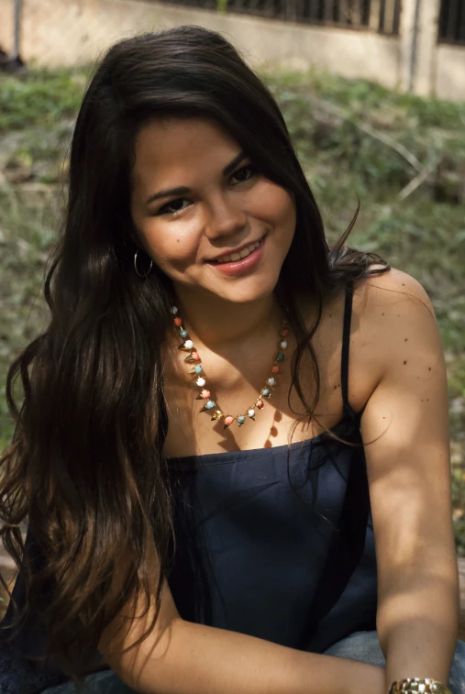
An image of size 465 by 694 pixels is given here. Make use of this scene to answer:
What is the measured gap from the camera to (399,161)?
22.1 feet

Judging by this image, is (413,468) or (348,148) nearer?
(413,468)

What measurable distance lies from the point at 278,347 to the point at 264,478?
0.30 meters

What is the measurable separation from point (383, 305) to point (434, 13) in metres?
8.64

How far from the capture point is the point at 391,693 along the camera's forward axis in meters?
1.96

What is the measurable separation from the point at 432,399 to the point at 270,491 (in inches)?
16.2

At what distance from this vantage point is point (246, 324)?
7.54 feet

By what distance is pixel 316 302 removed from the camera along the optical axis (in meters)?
2.29

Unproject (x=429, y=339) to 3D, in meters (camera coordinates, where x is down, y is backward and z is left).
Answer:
(-0.02, -2.25, -0.44)

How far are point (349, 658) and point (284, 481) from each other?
0.40 meters

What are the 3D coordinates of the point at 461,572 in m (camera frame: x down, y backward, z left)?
(0.59, -2.66, -0.60)

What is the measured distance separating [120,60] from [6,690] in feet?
4.49

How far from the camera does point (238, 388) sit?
233 centimetres

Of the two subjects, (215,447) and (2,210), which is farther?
(2,210)

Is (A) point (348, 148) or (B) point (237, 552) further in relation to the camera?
(A) point (348, 148)

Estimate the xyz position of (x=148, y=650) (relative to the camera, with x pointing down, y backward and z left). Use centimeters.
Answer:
(63, -210, 17)

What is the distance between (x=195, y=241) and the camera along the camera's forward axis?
2.03 m

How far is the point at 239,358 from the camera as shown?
2328mm

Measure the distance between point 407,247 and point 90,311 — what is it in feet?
13.5

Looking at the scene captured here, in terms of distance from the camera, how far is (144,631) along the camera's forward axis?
6.88 ft

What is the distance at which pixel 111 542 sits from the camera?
2067mm
